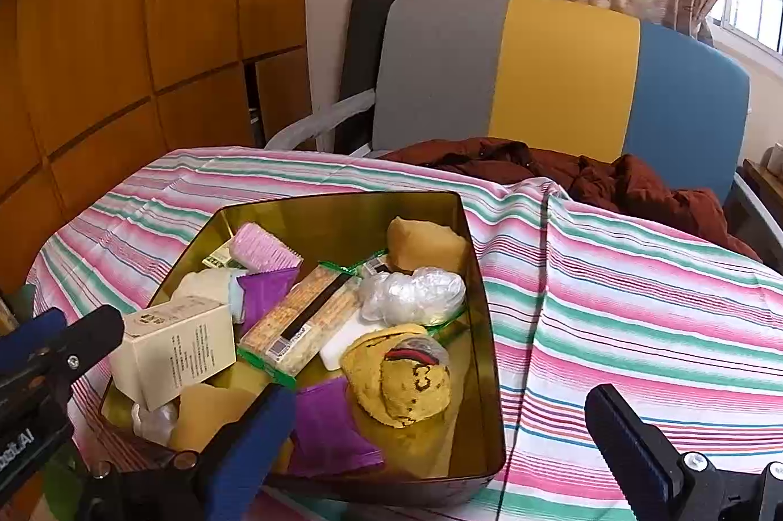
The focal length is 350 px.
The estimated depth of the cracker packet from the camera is 0.230 metres.
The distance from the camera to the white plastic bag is 0.236 metres.
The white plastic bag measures 0.033 metres across.
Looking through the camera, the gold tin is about 0.220 metres away.
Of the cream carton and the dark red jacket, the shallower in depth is the cream carton.
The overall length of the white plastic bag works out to 0.074 metres.
